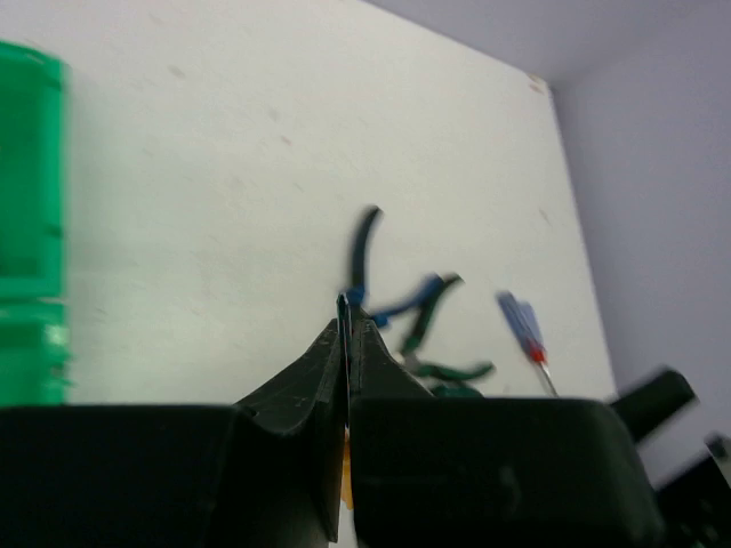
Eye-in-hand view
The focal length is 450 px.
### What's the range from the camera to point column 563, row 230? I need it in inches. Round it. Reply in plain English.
Relative to the camera, point column 563, row 230 sits at a depth of 28 inches.

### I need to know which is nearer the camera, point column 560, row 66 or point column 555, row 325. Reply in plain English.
Of point column 560, row 66 and point column 555, row 325, the shallower in depth is point column 555, row 325.

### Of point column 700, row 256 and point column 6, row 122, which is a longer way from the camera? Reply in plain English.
Seen from the camera, of point column 700, row 256 and point column 6, row 122 the further one is point column 700, row 256.

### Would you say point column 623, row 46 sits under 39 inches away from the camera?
yes

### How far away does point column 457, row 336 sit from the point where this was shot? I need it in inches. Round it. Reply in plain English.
The camera sees point column 457, row 336 at a depth of 20 inches.

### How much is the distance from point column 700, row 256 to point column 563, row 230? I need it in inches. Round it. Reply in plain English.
Point column 700, row 256 and point column 563, row 230 are 8 inches apart.

